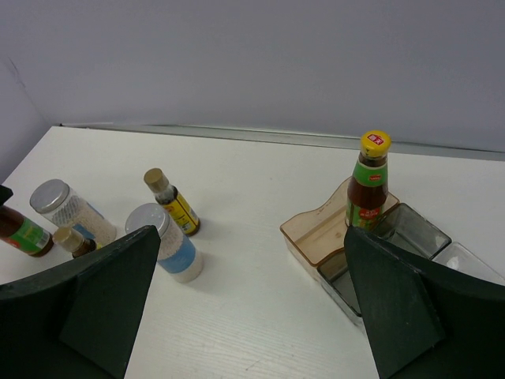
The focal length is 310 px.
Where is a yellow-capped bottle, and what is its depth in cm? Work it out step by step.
Position in the image: (367, 191)
Edges: (353, 174), (386, 183)
Span in the image = sqrt((386 - 353)^2 + (183 - 174)^2) = 34 px
Real span ≈ 4.2 cm
Distance = focal length * real span / span in the image = 310 * 4.2 / 34 = 38.3 cm
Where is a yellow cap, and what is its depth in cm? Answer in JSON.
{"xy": [375, 142], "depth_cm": 34.4}
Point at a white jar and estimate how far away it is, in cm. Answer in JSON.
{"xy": [179, 258], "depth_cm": 44.3}
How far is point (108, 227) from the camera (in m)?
0.567
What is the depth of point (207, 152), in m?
0.666
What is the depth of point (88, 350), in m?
0.088
